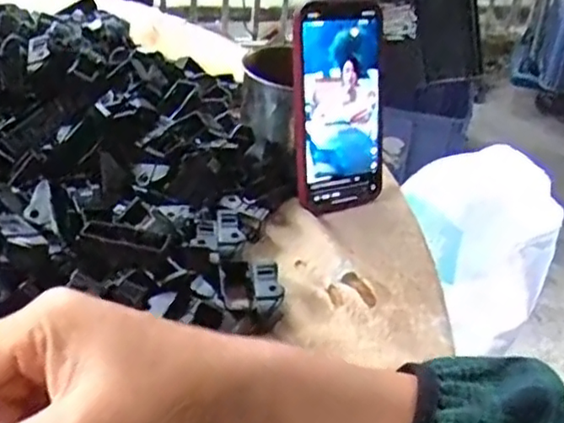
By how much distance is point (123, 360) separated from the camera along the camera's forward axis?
0.786 feet

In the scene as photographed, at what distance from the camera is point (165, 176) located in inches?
19.80

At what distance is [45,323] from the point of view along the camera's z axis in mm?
242

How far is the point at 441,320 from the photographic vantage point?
0.452 meters

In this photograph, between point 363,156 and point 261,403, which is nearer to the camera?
point 261,403

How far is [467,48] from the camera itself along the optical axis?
1745 millimetres

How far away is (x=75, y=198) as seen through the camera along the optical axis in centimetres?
46.1

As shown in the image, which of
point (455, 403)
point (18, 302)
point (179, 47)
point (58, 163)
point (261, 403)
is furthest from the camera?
point (179, 47)

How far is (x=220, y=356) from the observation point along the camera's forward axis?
25.1 centimetres

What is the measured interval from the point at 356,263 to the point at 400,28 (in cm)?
154.5

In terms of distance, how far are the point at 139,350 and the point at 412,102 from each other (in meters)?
1.895

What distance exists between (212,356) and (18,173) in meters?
0.286

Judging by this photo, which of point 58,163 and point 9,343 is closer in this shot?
point 9,343

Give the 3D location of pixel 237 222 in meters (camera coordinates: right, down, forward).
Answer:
(-0.032, 0.008, 0.480)

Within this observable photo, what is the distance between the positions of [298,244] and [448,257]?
62.6cm

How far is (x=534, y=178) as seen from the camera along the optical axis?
2.985 feet

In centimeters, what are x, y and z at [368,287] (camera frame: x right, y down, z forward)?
(6.0, 5.3, 46.2)

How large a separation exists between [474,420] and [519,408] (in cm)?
2.5

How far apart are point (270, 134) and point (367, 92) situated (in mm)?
89

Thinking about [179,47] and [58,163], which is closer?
[58,163]

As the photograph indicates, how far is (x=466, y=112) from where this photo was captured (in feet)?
6.694

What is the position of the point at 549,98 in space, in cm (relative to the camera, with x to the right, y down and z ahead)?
(109.0, -46.2, 269.5)

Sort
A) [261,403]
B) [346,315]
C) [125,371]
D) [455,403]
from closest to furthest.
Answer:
1. [125,371]
2. [261,403]
3. [455,403]
4. [346,315]
